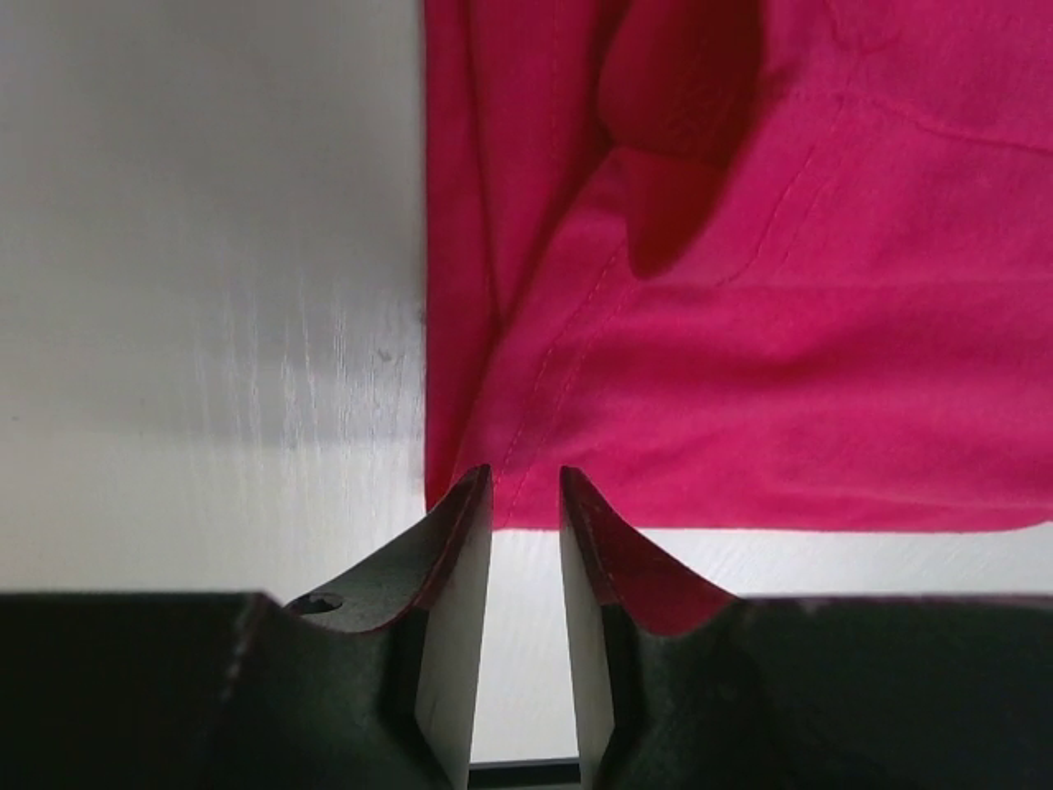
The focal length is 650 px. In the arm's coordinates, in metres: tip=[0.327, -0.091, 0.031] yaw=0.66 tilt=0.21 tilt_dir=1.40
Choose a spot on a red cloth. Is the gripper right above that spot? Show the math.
Red cloth: at (741, 237)
Where the gripper would land: (517, 453)
Gap right in the picture: about 0.029 m
Gap up in the picture: about 0.070 m
Picture right, in the arm's axes = (cos(yaw), sin(yaw)) = (cos(0.66), sin(0.66)) = (0.790, 0.613)
Picture up, in the arm's axes = (-sin(yaw), cos(yaw)) = (-0.613, 0.790)
Move = gap right * picture right + gap up * picture up = 0.029 * (0.790, 0.613) + 0.070 * (-0.613, 0.790) = (-0.020, 0.073) m
Target = tip + move = (0.327, -0.091) + (-0.020, 0.073) = (0.307, -0.018) m
Distance to move = sqrt((-0.020)^2 + 0.073^2) = 0.076 m
Lined up (within 0.02 m)? 0.076 >= 0.02, so no
